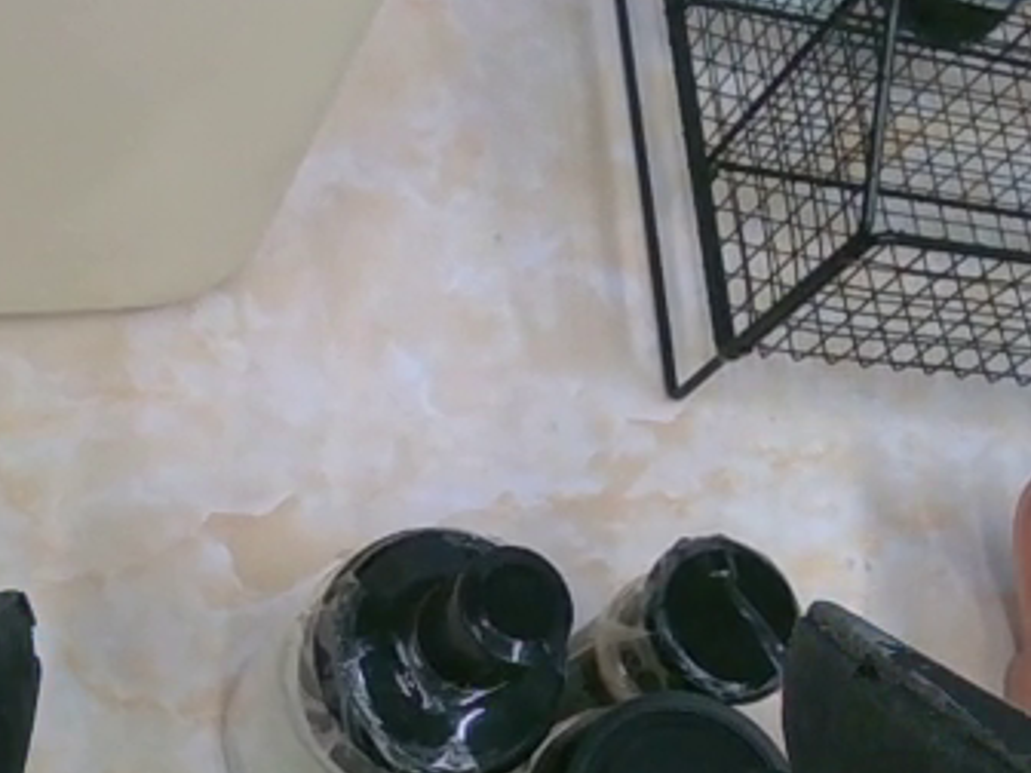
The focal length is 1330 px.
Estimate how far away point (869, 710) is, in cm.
12.0
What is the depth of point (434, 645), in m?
0.274
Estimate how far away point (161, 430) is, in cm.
40.6
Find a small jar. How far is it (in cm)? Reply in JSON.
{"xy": [685, 633], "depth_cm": 31.0}
